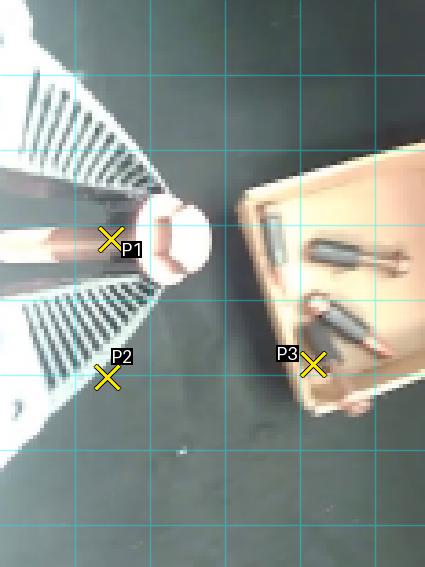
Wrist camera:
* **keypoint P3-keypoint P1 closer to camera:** Keypoint P1.
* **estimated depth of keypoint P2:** 32 centimetres.
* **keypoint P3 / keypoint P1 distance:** 26 centimetres.
